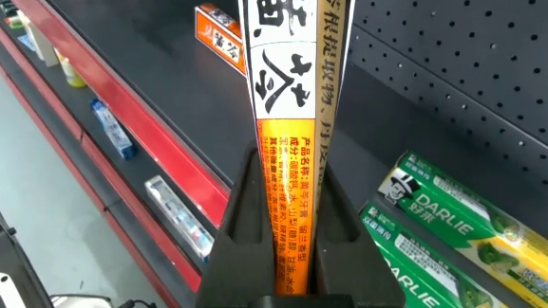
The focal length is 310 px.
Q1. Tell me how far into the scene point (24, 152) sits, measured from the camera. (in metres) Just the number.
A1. 1.238

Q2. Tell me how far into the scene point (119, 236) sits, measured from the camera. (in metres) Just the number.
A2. 1.024

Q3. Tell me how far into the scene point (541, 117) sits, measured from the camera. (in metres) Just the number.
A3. 0.337

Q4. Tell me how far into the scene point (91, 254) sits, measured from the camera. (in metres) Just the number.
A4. 1.046

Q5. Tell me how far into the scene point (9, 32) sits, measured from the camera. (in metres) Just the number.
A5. 0.956

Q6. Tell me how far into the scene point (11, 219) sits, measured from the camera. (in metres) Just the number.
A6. 1.092

